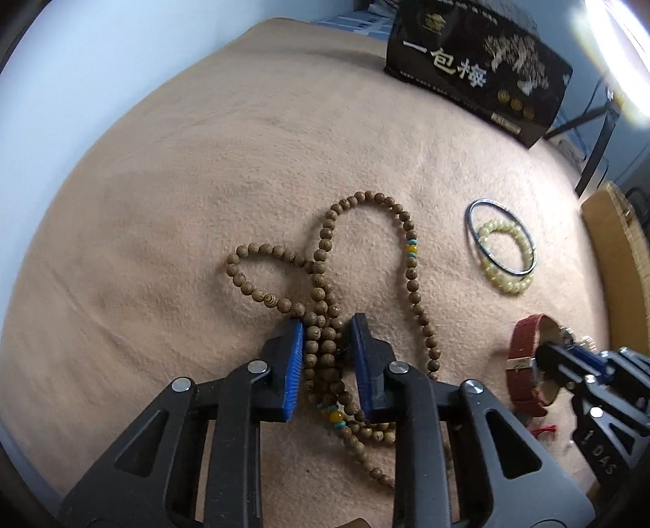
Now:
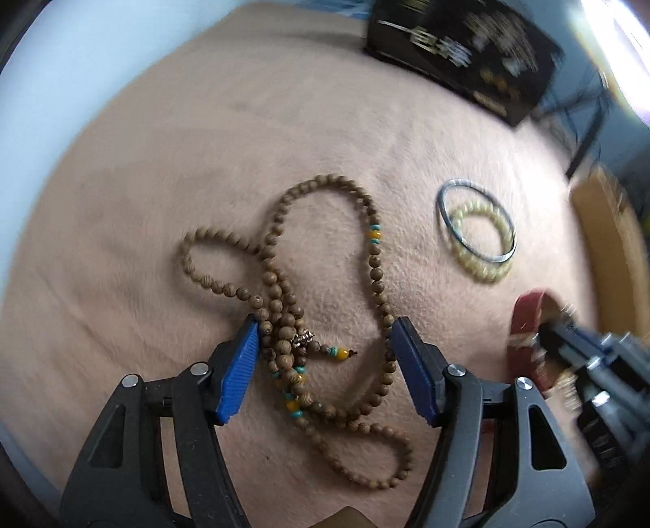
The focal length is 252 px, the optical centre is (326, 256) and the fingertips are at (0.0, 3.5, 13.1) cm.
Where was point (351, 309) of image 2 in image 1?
[389, 322]
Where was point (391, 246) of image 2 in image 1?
[428, 261]
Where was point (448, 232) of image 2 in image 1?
[476, 248]
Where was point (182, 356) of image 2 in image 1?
[221, 368]
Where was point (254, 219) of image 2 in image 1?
[299, 233]
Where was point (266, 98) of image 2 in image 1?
[297, 113]
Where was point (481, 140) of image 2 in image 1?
[499, 160]
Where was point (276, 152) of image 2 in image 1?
[313, 168]
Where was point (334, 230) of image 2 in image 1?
[376, 246]
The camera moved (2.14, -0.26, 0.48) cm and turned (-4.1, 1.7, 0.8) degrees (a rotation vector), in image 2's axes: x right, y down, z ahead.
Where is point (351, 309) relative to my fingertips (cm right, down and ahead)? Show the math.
Same point in image 1: (389, 322)
Lens distortion: too large to triangulate
Depth by eye ≈ 13.8 cm
Right of the camera = (x − centre x) × depth ÷ focal length = (351 − 326) × 13.8 ÷ 252 = 1.4 cm
Down from the camera = (y − centre y) × depth ÷ focal length = (309 − 256) × 13.8 ÷ 252 = 2.9 cm
From the fingertips = (right, down, depth) − fingertips = (1.4, 2.9, 13.8) − (0.0, 3.5, 13.1) = (1.4, -0.6, 0.7) cm
Between the fingers? maybe
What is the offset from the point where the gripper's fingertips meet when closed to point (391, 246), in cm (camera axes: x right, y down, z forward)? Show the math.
Same point in image 1: (428, 261)
Lens distortion: too large to triangulate
Depth by eye ≈ 15.3 cm
Right of the camera ≈ 4.1 cm
Down from the camera ≈ -0.6 cm
From the fingertips = (right, down, depth) − fingertips = (4.1, -0.6, 15.3) − (0.0, 3.5, 13.1) = (4.1, -4.1, 2.2) cm
Between the fingers? no
